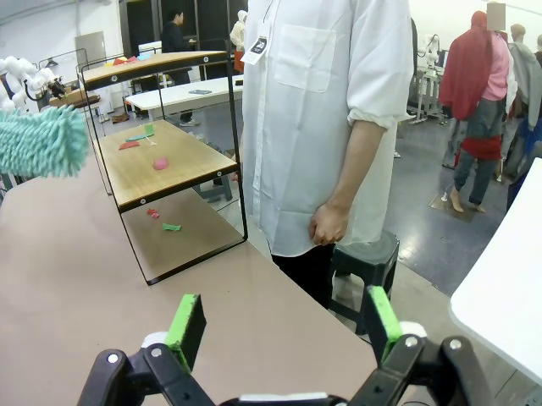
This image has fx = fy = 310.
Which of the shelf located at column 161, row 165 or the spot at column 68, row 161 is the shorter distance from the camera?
The spot at column 68, row 161.
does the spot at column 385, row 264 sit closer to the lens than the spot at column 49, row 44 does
Yep.
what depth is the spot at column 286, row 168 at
68.4cm.
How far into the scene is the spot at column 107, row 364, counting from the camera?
8.6cm.
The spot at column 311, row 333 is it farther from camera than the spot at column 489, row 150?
Nope.
